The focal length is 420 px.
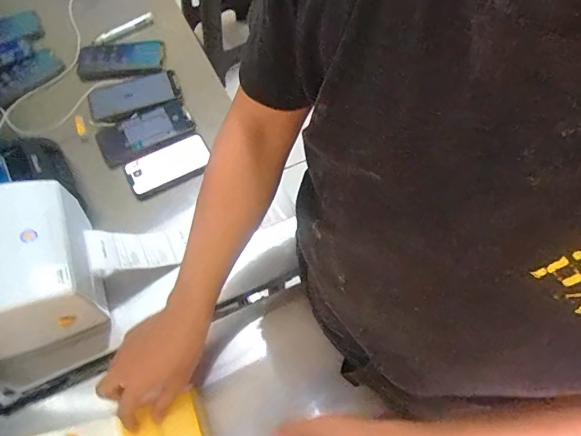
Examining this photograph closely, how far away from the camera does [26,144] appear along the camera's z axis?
655 millimetres

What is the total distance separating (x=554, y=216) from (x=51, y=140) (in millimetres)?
753

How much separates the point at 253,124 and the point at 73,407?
52.9 centimetres

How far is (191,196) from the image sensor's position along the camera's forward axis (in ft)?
2.228

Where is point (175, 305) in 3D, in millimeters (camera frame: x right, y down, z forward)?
(-127, 96, 455)

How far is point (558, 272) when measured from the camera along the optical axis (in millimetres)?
199

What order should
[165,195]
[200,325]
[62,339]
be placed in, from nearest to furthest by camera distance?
[200,325], [62,339], [165,195]

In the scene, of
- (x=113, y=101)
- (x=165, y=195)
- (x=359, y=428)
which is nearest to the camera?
(x=359, y=428)

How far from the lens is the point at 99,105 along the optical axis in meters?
0.747

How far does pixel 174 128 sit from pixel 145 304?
1.033 ft

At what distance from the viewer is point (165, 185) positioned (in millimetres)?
690

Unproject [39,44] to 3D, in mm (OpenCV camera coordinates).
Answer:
(-537, -372, 860)

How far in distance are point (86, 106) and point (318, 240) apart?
22.23 inches

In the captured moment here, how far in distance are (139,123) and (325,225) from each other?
493 mm

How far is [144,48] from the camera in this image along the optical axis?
0.833m

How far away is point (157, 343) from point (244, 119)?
0.841 feet

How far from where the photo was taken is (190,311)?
1.491 ft

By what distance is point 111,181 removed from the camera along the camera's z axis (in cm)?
71.2

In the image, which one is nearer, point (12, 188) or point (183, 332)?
point (183, 332)

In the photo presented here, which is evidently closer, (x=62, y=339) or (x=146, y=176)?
(x=62, y=339)

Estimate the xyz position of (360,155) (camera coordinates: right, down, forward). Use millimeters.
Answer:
(48, -44, 302)

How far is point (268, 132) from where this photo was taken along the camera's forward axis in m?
0.430

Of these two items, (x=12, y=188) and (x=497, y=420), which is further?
(x=12, y=188)
